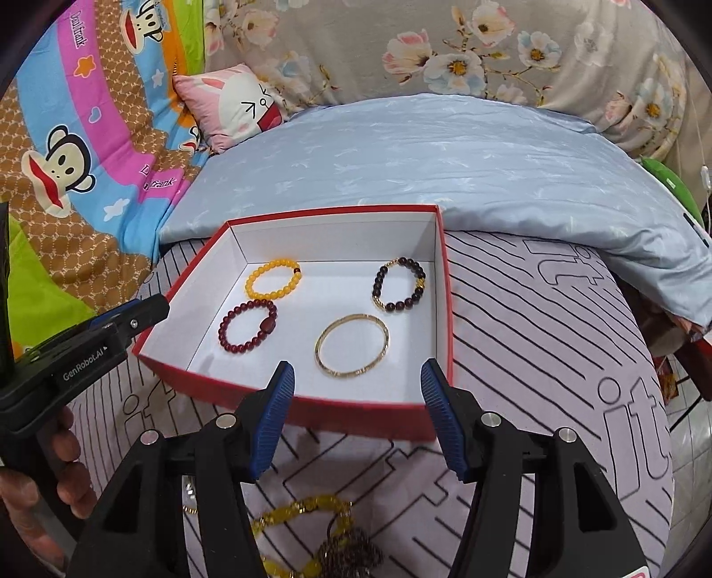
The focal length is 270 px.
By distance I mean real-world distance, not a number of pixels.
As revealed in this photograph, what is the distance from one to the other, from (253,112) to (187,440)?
99.8cm

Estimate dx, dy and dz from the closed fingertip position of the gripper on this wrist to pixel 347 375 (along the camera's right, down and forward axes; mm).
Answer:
(-9, 20, 72)

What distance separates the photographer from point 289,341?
23.2cm

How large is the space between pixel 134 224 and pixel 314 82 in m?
0.82

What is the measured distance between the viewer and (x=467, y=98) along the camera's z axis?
0.73 m

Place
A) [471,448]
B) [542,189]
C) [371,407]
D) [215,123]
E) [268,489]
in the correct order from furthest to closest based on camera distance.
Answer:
[215,123], [542,189], [268,489], [371,407], [471,448]

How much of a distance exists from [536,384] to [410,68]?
1025 mm

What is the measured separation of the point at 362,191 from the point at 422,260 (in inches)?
5.12

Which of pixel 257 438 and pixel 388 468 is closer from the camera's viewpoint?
pixel 257 438

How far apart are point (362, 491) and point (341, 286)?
0.18 metres

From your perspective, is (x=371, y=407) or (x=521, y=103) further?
(x=521, y=103)

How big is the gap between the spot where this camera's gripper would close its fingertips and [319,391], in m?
0.08

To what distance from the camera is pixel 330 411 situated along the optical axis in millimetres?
131

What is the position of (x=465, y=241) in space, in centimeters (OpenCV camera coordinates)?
(12.1, -6.5, 28.8)

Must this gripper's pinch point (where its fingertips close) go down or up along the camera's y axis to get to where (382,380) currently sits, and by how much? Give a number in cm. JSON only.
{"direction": "down", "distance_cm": 2.3}

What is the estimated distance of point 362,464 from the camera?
155 millimetres

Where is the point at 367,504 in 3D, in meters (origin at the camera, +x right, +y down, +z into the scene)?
(0.006, 0.127, 0.135)

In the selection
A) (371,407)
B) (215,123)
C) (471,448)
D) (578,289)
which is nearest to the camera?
(471,448)

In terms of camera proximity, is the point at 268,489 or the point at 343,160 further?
the point at 343,160

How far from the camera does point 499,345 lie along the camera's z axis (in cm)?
19.5

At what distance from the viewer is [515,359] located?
18.4 centimetres

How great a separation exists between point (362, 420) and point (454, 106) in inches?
36.90

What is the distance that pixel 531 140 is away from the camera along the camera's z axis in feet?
1.57

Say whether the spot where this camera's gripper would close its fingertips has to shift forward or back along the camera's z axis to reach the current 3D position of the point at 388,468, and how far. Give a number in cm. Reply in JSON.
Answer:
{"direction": "forward", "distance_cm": 2.1}

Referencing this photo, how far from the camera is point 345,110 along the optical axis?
774mm

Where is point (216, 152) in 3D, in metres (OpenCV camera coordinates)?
(-0.446, -0.465, 0.698)

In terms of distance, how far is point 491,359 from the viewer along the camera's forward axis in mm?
189
